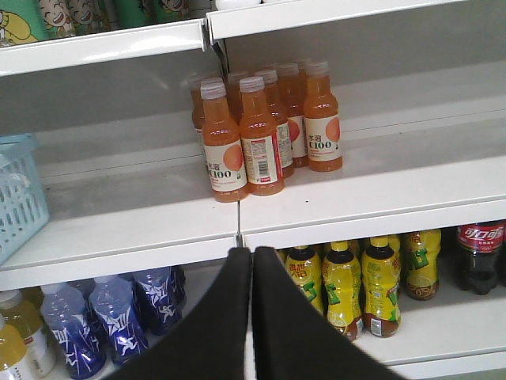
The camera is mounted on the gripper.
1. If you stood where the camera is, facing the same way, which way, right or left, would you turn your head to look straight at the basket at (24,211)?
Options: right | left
left
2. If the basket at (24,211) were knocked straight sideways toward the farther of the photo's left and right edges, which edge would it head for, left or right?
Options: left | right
right
